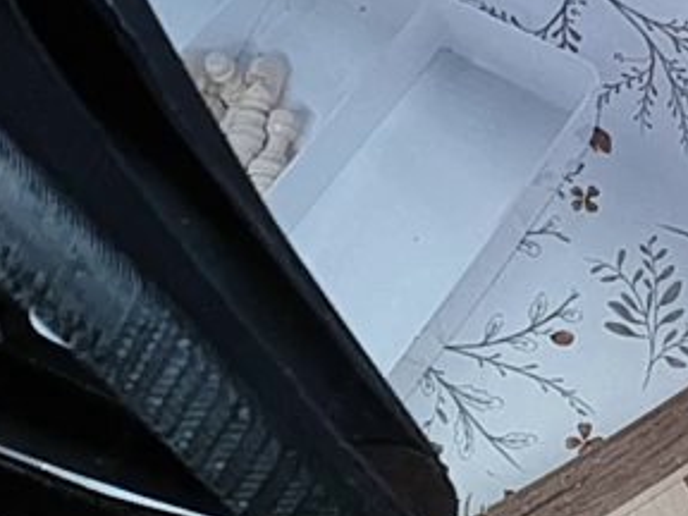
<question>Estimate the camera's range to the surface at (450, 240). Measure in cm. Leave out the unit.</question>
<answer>30.8</answer>
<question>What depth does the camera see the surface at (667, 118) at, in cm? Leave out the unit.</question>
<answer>30.6</answer>
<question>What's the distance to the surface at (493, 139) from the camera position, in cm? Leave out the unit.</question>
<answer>31.8</answer>
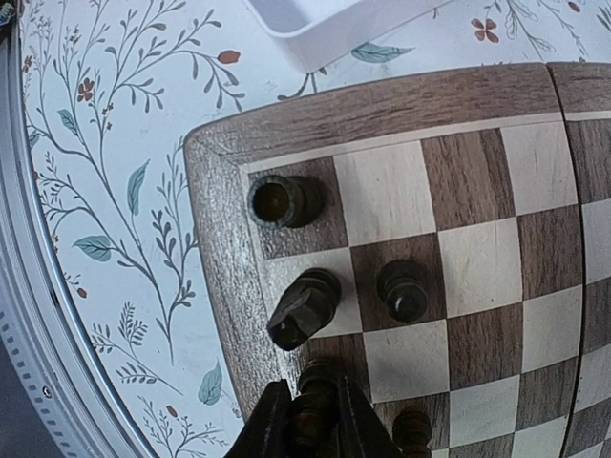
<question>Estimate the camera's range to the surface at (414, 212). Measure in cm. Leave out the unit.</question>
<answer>10.2</answer>
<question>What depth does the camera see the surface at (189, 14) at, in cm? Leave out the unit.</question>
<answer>13.6</answer>
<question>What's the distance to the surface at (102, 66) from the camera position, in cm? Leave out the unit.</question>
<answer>14.8</answer>
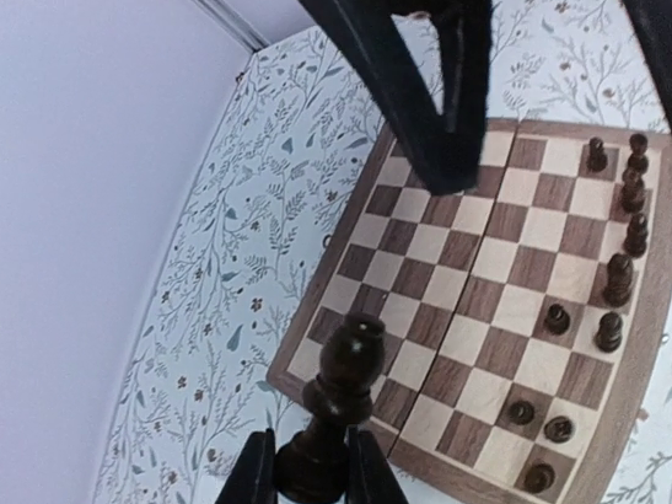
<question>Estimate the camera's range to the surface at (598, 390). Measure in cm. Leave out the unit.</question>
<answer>21.1</answer>
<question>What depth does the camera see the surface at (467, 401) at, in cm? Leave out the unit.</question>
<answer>25.6</answer>
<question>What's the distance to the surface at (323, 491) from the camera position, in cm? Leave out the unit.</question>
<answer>7.8</answer>
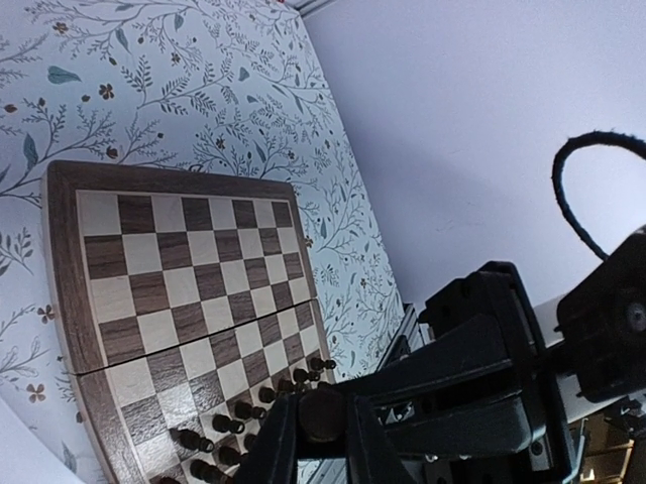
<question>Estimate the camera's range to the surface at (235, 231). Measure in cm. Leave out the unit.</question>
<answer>32.2</answer>
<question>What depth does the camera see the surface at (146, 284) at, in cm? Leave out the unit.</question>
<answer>22.9</answer>
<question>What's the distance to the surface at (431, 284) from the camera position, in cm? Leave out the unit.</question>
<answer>73.4</answer>
